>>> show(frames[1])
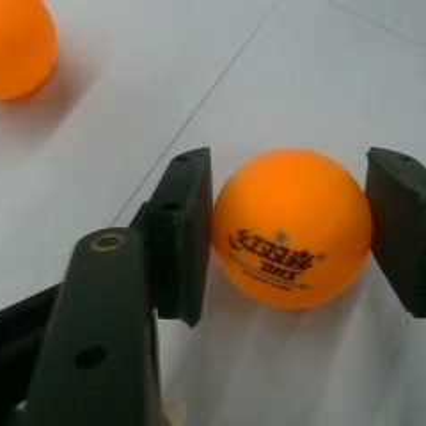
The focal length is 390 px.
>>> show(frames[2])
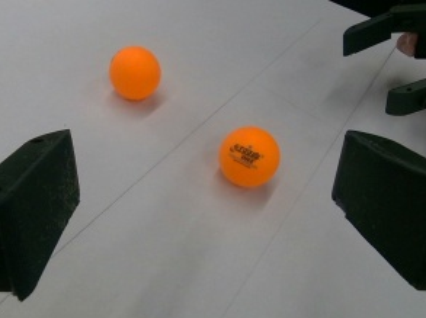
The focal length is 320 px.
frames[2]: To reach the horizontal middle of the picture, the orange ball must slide right.
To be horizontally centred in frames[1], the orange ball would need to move left.
